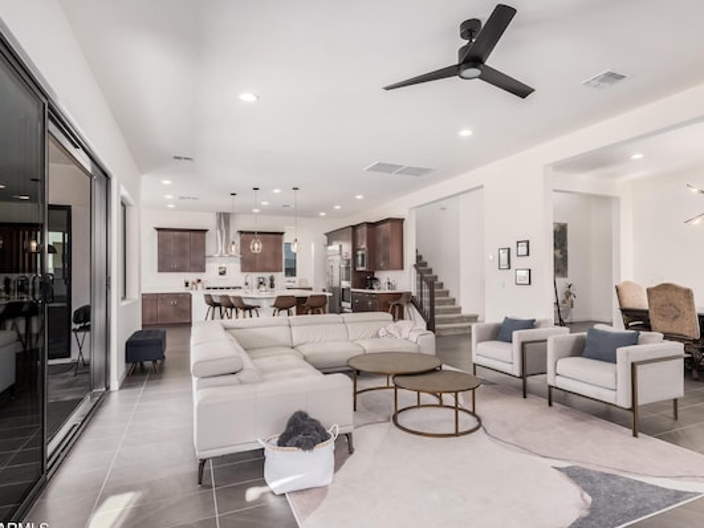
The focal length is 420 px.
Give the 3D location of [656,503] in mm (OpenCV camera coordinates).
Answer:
(1718, 1348, 2215)

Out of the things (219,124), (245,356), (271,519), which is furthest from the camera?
(219,124)

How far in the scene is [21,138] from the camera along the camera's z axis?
2.44 m

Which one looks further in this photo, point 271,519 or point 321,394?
point 321,394

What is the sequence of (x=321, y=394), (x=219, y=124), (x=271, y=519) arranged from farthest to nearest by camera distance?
(x=219, y=124), (x=321, y=394), (x=271, y=519)

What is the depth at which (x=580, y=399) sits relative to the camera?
13.6 feet

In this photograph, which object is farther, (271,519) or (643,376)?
(643,376)

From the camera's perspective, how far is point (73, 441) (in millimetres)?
3321

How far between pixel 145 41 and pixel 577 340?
15.1 feet

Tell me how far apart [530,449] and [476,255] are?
7.50 m

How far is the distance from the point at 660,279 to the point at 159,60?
8.53 m

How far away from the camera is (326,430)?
2814mm

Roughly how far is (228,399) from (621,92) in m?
4.50

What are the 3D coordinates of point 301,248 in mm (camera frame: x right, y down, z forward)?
(-1499, -455, 12804)

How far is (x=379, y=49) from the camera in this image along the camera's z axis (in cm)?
333

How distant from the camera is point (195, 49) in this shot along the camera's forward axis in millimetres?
3365

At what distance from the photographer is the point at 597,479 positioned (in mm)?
2499

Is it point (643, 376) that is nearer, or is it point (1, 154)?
point (1, 154)

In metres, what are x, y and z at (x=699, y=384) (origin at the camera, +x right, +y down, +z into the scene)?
(4.05, 1.40, 4.57)

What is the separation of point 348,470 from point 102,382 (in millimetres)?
3395

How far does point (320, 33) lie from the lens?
10.2 feet

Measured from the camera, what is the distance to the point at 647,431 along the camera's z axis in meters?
3.24

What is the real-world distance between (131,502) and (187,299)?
8.96m
